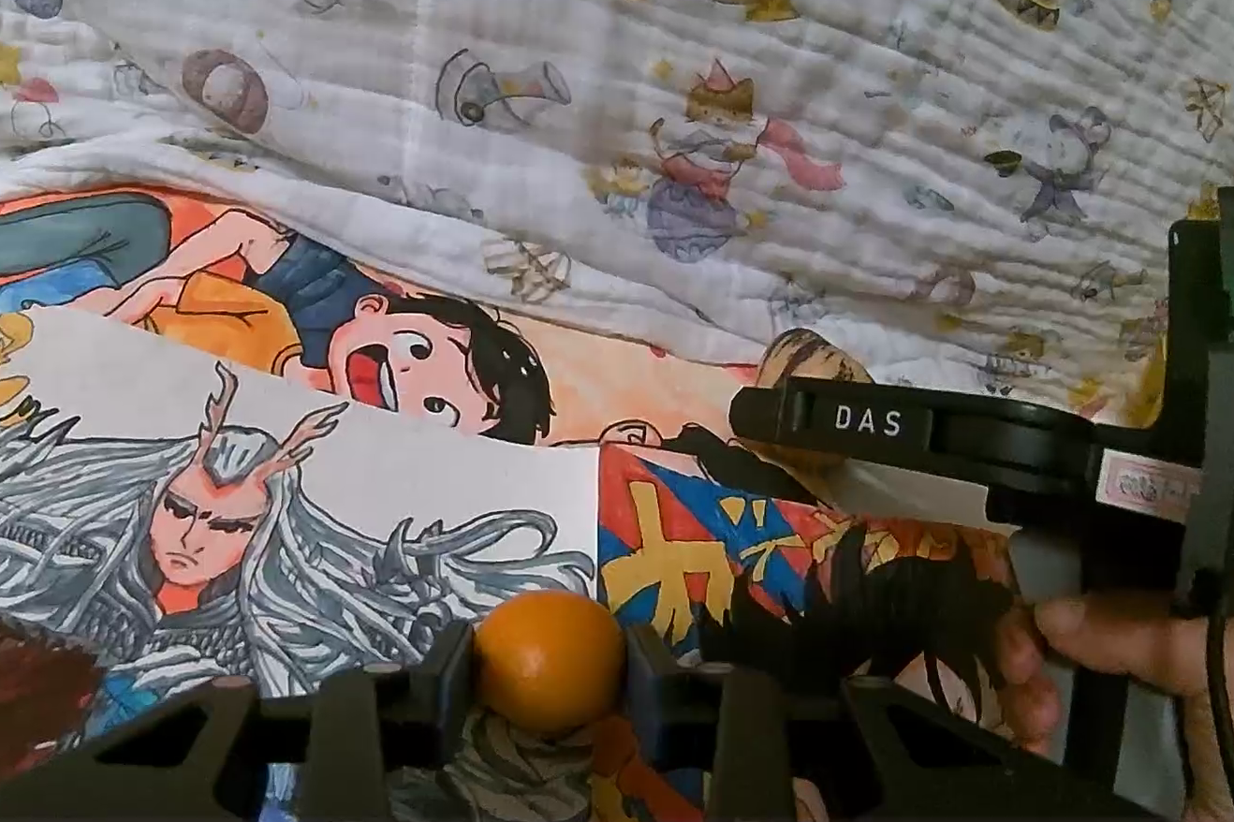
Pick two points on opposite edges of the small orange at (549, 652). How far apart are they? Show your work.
True size ~ 3.3 cm
Opposite edges: (549, 590), (549, 736)
Size in the image = 736 - 590 = 146 px
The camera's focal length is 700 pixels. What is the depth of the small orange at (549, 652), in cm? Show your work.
Distance = focal length * true size / size in the image = 700 * 3.3 / 146 = 15.8 cm
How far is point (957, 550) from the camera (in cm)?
24.2
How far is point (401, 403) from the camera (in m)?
0.223
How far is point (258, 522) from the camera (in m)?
0.178
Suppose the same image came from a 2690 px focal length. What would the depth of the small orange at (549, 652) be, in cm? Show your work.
Distance = focal length * true size / size in the image = 2690 * 3.3 / 146 = 60.8 cm
